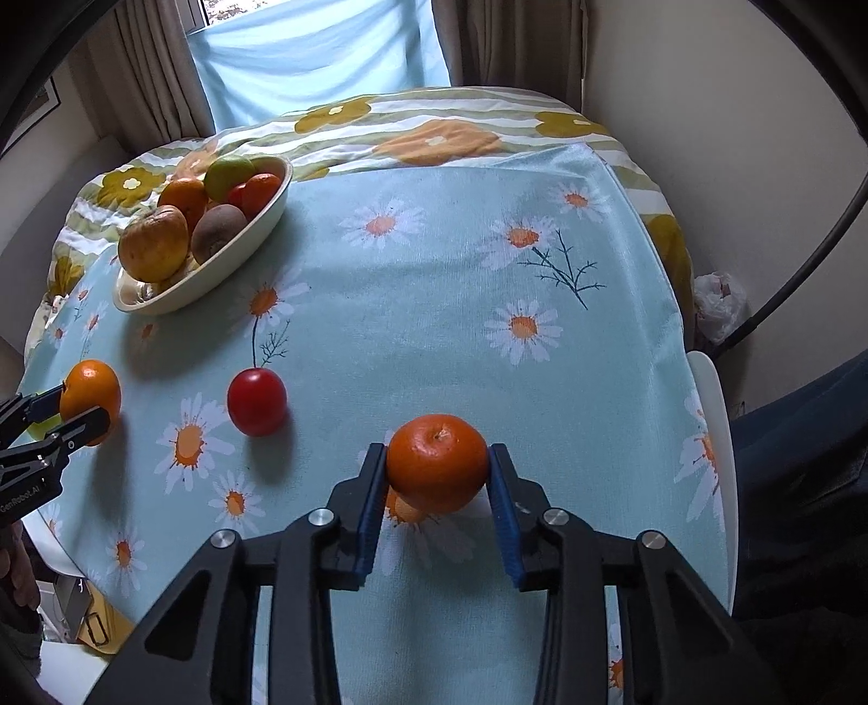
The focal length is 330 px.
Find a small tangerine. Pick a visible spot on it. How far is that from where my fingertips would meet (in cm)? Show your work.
Where the fingertips would meet: at (438, 462), depth ~ 12.9 cm
Small tangerine: at (436, 466), depth ~ 10.2 cm
Forward = object depth - fingertip depth = 10.2 - 12.9 = -2.7 cm
Right of the fingertips ~ -0.1 cm
Down from the fingertips ~ -0.6 cm
Distance = sqrt(forward**2 + right**2 + down**2) = sqrt((-2.7)**2 + (-0.1)**2 + (-0.6)**2) = 2.8 cm
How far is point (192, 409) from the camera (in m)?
0.163
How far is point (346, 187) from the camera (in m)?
0.252
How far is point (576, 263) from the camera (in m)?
0.188
